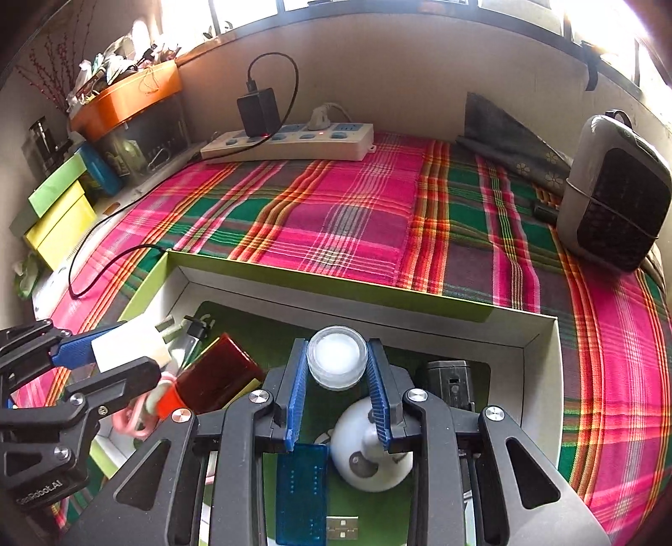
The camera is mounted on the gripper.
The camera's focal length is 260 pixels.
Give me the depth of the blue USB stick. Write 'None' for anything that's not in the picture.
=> 8.0 cm
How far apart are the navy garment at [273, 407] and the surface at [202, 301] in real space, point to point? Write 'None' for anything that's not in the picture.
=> None
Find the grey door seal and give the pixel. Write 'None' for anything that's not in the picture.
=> None
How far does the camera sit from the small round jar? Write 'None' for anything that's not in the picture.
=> 11.0 cm
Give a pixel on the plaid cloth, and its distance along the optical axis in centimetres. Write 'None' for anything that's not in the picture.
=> [337, 202], 22.0 cm
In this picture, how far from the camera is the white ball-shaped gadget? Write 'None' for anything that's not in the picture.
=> 8.3 cm
